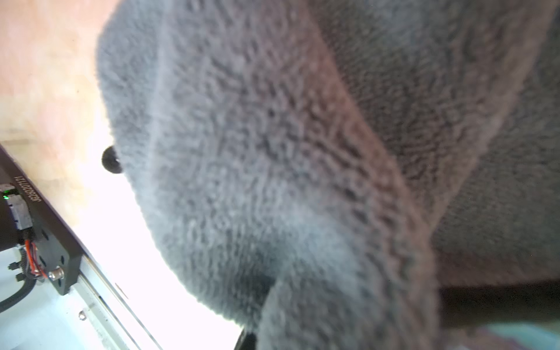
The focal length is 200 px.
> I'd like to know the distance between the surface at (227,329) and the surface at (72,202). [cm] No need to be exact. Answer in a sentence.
The surface at (227,329) and the surface at (72,202) are 19 cm apart.
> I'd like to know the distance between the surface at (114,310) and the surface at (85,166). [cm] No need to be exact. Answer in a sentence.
The surface at (114,310) and the surface at (85,166) are 13 cm apart.
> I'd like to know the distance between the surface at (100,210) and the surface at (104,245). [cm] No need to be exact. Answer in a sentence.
The surface at (100,210) and the surface at (104,245) are 3 cm apart.
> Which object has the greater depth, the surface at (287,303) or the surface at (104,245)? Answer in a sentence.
Comparing the surface at (287,303) with the surface at (104,245), the object at greater depth is the surface at (104,245).
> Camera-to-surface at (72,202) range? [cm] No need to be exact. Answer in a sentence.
The surface at (72,202) is at a depth of 19 cm.
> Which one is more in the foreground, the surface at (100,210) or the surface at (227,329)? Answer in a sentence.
The nearer to the camera, of the surface at (100,210) and the surface at (227,329), is the surface at (227,329).
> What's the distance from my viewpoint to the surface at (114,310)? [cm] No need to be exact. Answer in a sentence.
Looking through the camera, the surface at (114,310) is about 19 cm away.
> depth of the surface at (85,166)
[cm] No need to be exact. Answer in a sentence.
Relative to the camera, the surface at (85,166) sits at a depth of 17 cm.
